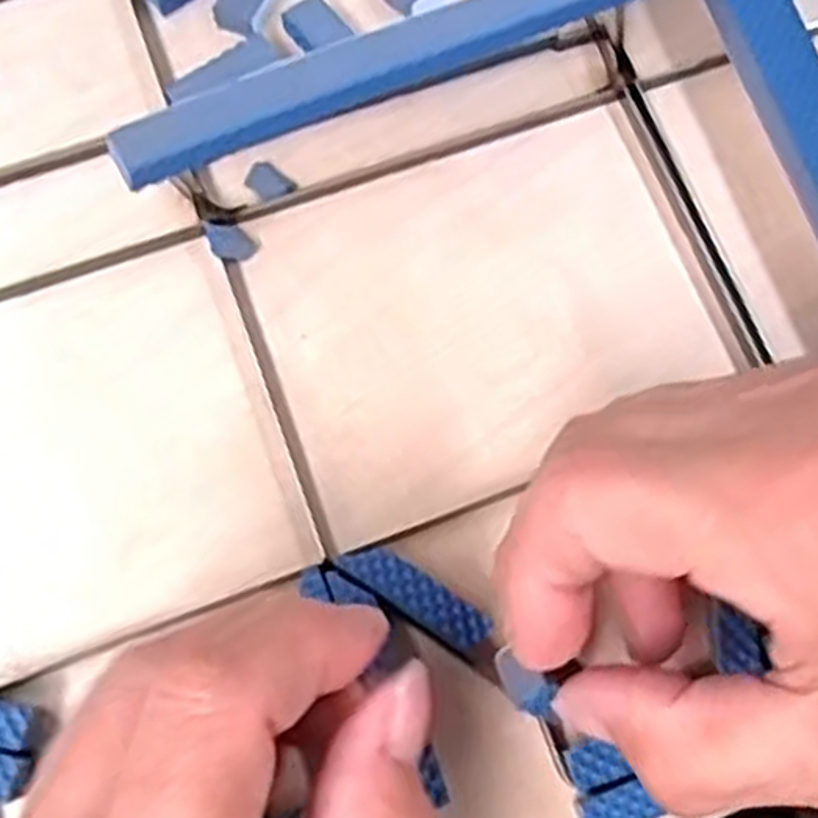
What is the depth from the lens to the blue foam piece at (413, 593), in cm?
23.9
